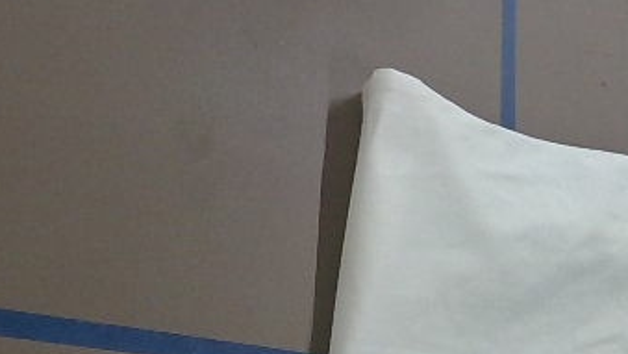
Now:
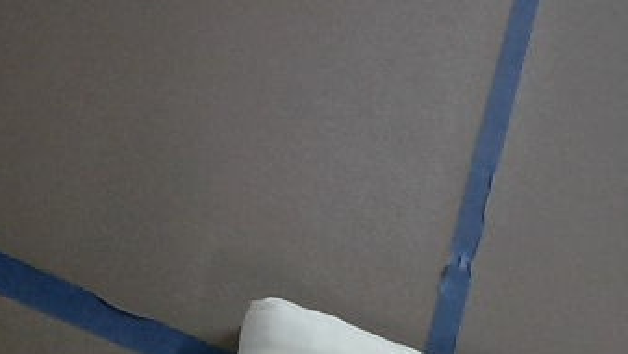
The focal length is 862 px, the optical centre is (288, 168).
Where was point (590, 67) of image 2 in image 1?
[555, 124]
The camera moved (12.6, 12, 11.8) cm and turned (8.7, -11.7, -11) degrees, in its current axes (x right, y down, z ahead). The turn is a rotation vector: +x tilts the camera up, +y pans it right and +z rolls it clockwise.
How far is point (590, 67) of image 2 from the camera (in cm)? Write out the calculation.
Match in image 1: (555, 124)
Lens distortion: small
Without the rotation = (555, 124) rotated by (-8.7, 11.7, 11) degrees = (757, 332)
Shift in y = 332 - 67 = 265 px
Pixels from centre = 332 - 168 = 164 px
Depth = (focal length * move down - pixels from centre * move ahead) / shift = (862 * 12 - 164 * 11.8) / 265 = (10344 - 1935.2) / 265 = 8408.8 / 265 = 31.7 cm
